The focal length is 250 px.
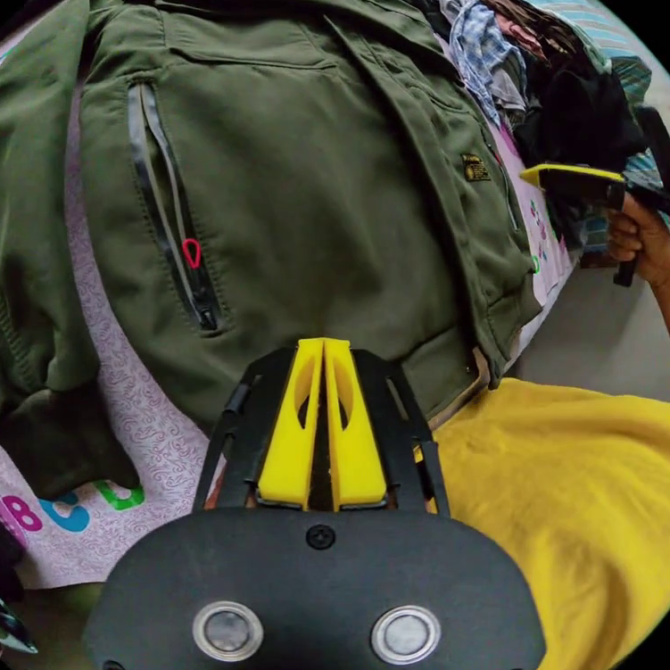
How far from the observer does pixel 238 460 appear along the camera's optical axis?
6.4 cm

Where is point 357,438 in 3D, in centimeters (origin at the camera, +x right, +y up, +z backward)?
(0.7, -3.3, -7.5)

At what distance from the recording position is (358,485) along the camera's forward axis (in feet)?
0.20

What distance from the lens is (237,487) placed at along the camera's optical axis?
0.06m

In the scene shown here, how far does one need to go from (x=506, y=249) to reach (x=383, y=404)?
0.958ft

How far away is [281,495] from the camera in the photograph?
0.06 meters

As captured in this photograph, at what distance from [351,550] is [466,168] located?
0.35 m

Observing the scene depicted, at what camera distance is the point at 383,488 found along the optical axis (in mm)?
61

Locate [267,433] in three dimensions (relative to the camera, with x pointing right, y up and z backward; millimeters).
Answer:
(-21, -31, -74)

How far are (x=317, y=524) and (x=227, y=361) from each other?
0.12m

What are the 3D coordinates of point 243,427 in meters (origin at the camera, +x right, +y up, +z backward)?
(-0.030, -0.030, -0.074)

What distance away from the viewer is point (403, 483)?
0.205 feet

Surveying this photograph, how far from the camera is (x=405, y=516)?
4.9 centimetres

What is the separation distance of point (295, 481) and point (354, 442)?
2.2cm

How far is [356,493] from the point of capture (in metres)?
0.06

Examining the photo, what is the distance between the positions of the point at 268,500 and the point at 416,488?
42 millimetres

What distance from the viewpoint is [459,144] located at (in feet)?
0.77
